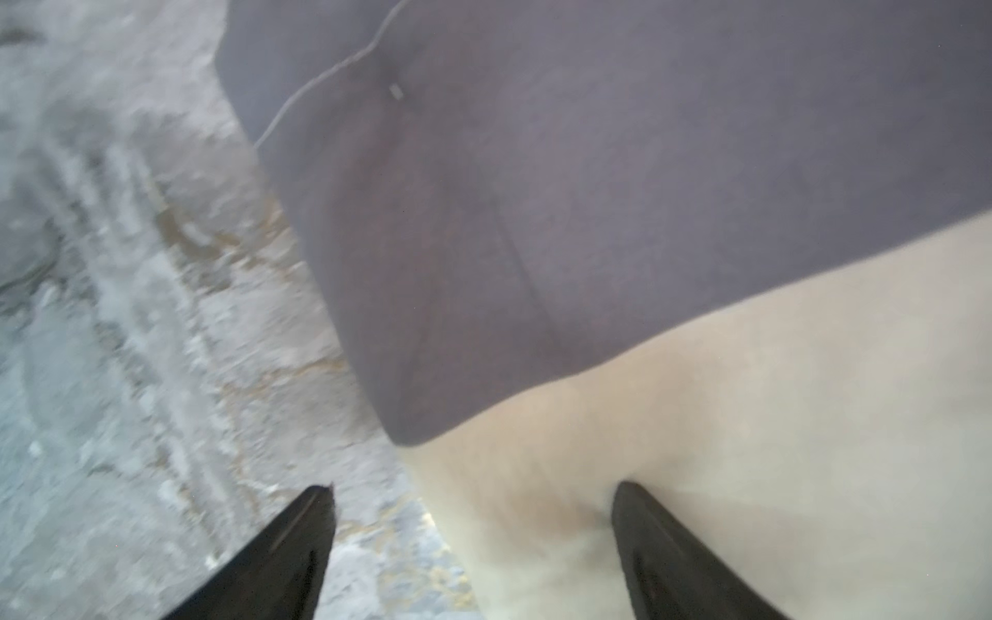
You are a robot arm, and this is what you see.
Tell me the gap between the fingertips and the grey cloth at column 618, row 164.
9 centimetres
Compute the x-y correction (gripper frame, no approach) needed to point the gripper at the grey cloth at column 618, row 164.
right: 3 centimetres, up: 8 centimetres
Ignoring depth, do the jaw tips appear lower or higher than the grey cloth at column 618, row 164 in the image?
lower
